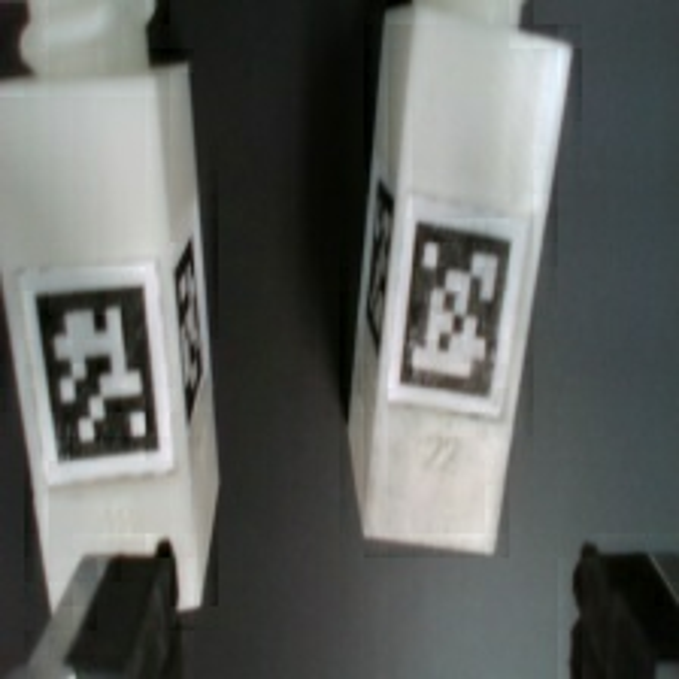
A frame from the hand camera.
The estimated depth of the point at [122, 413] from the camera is 0.09 m.
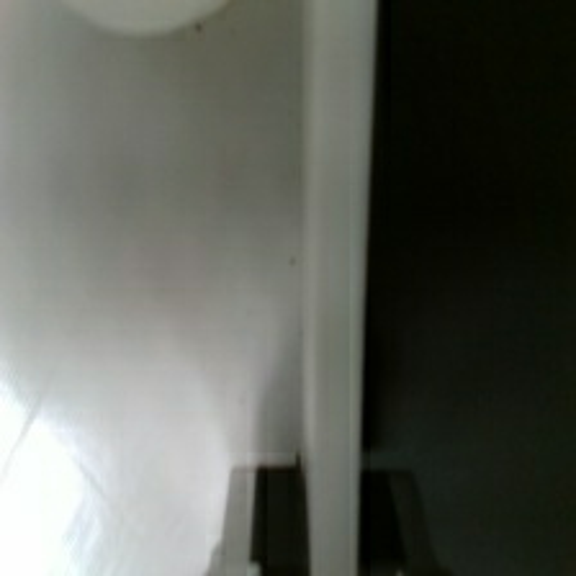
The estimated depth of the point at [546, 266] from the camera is 0.09 m.
